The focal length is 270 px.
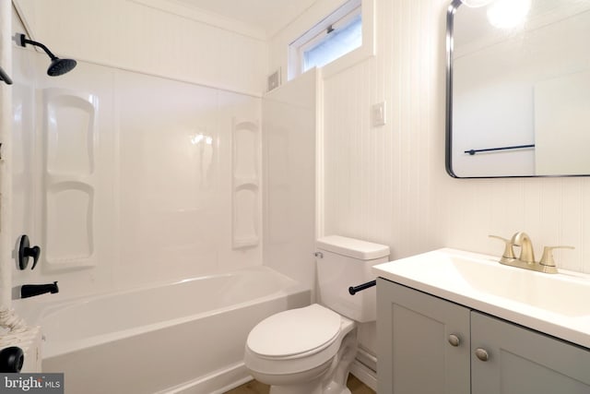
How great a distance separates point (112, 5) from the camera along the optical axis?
1.88 metres

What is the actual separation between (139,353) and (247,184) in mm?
1456

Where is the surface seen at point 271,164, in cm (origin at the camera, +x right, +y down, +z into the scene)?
(-21, -28, 239)

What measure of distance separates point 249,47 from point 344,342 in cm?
246

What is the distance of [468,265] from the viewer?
40.8 inches

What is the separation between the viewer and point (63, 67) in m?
1.31

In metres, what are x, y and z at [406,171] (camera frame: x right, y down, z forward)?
(0.56, -0.13, 1.38)

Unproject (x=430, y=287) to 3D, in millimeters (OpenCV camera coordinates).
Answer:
(404, 268, 806)

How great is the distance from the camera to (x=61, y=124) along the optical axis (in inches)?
67.8

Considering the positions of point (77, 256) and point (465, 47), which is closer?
point (465, 47)

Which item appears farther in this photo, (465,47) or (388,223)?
(388,223)

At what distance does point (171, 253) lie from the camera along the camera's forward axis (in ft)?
6.88

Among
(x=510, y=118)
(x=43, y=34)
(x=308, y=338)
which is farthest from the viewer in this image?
(x=43, y=34)

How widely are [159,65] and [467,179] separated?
2.17 metres

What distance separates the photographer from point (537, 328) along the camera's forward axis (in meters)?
0.61

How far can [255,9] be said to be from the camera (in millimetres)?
2195

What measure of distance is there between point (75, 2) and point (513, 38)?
2459mm

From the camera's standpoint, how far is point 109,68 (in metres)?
1.84

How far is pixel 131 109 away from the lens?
192 cm

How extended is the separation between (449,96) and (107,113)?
206 centimetres

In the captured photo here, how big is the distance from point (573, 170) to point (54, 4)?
279 centimetres

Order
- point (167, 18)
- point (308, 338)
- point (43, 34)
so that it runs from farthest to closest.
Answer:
point (167, 18) → point (43, 34) → point (308, 338)

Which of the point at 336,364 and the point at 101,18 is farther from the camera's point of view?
the point at 101,18
